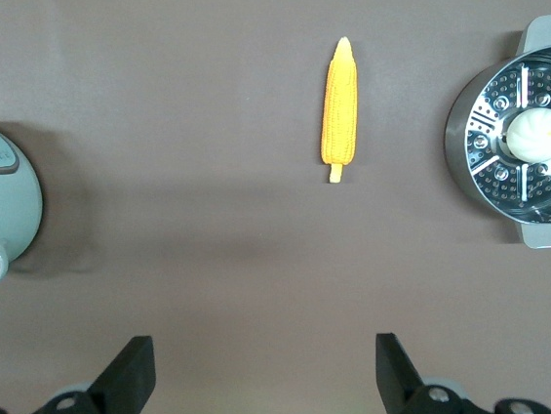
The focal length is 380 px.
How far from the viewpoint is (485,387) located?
63.3cm

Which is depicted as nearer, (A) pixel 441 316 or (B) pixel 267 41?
(B) pixel 267 41

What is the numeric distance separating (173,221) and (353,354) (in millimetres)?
379

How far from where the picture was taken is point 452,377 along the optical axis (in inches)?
25.00

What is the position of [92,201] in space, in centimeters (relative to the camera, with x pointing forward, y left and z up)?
(63.1, 30.1, 0.9)

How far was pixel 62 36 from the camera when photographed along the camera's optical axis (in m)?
0.582

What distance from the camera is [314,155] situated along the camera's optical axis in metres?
0.585

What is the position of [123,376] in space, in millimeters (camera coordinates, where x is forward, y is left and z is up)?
(124, 49, -55)

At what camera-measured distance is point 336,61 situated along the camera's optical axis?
0.530 metres

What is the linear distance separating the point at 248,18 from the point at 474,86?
1.116 feet

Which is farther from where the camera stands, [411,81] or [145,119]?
[145,119]

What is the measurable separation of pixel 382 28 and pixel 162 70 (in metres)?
0.336

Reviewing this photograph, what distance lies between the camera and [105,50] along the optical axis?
58.1 centimetres

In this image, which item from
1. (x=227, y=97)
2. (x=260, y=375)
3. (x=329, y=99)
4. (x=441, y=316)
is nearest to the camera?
(x=329, y=99)

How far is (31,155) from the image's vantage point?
62.5 cm

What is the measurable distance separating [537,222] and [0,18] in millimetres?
848

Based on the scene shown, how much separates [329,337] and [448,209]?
0.946 feet

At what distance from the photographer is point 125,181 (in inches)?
24.37

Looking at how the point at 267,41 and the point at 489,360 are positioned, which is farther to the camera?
the point at 489,360

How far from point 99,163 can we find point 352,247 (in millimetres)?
429

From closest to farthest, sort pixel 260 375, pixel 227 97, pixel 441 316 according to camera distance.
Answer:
pixel 227 97, pixel 441 316, pixel 260 375

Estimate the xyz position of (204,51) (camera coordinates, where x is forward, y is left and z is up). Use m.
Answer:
(0.568, 0.107, 0.234)

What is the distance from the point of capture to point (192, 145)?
59.8 cm
